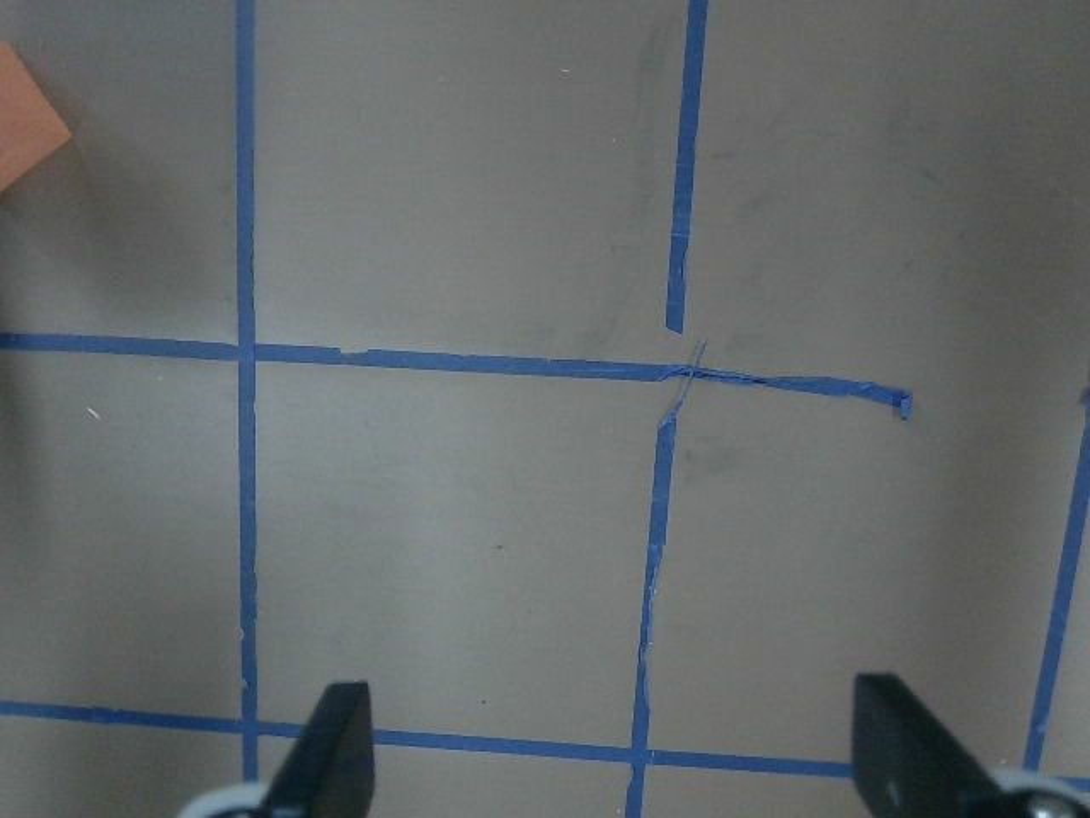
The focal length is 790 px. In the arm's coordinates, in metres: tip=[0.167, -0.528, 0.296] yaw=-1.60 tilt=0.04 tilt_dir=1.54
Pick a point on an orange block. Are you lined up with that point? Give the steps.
Orange block: at (31, 128)
Spot straight below the gripper: (593, 457)
Offset right in the image: about -0.293 m
Offset up in the image: about 0.186 m
Image right, in the arm's axes = (cos(yaw), sin(yaw)) = (cos(-1.60), sin(-1.60)) = (-0.029, -1.000)
Image up, in the arm's axes = (-sin(yaw), cos(yaw)) = (1.000, -0.029)
Move = offset right * image right + offset up * image up = -0.293 * (-0.029, -1.000) + 0.186 * (1.000, -0.029) = (0.194, 0.288) m
New position = tip + move = (0.167, -0.528) + (0.194, 0.288) = (0.361, -0.240) m
Length of the move = sqrt(0.194^2 + 0.288^2) = 0.347 m
Lined up (within 0.02 m)? 0.347 >= 0.02, so no
